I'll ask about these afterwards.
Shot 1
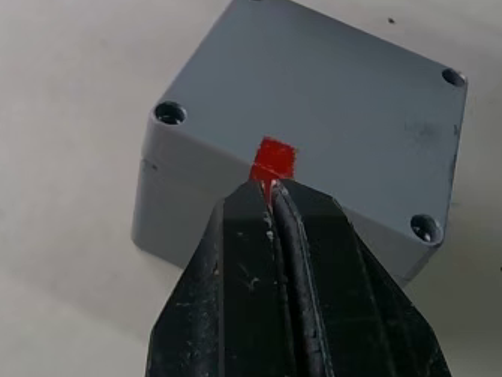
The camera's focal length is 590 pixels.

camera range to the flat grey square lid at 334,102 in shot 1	162 mm
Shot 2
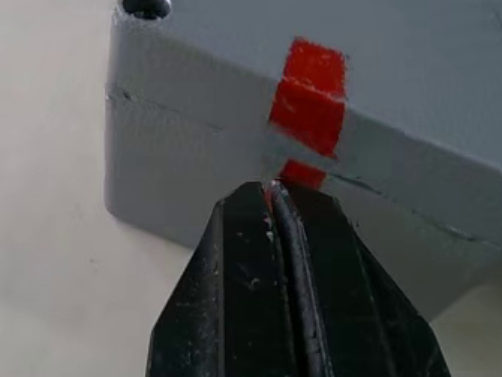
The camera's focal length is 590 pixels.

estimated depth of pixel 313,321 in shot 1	64 mm
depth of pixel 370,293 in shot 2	72 mm
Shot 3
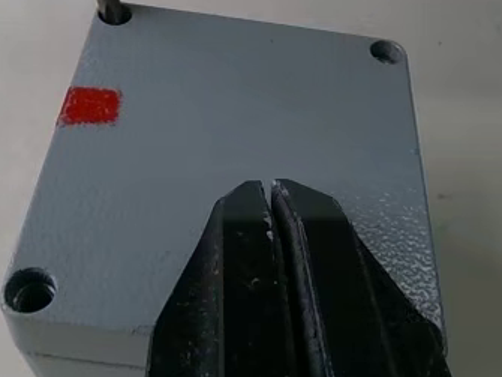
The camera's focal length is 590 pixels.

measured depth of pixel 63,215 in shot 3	100 mm
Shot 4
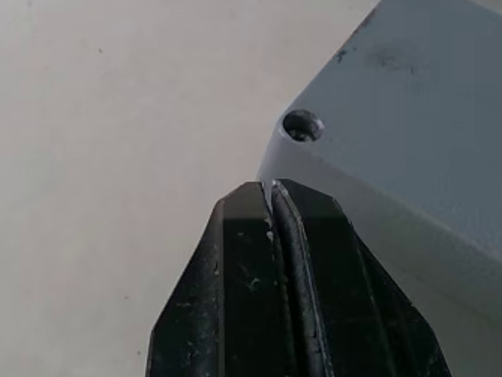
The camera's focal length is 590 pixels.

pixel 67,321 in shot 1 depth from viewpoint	163 mm
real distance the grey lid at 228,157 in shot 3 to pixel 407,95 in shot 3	43 mm
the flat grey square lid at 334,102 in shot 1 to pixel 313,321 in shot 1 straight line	106 mm
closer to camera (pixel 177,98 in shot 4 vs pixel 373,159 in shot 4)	Pixel 373,159 in shot 4
